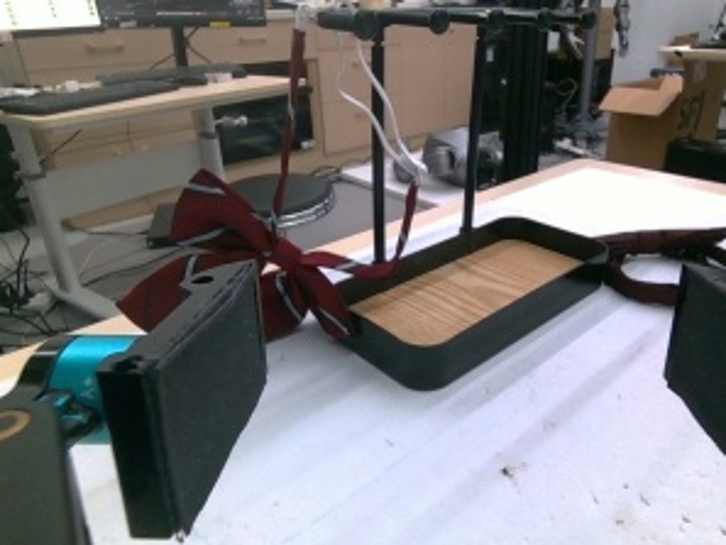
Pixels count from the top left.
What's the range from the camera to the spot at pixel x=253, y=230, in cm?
Approximately 31 centimeters.
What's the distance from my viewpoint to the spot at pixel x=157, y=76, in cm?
Depth: 164 centimeters.
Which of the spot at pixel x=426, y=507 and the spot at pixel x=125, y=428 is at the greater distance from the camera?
It's the spot at pixel x=426, y=507.
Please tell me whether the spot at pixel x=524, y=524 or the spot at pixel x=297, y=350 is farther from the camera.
The spot at pixel x=297, y=350 is further.
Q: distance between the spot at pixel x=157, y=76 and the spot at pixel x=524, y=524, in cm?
They're about 172 centimeters apart.
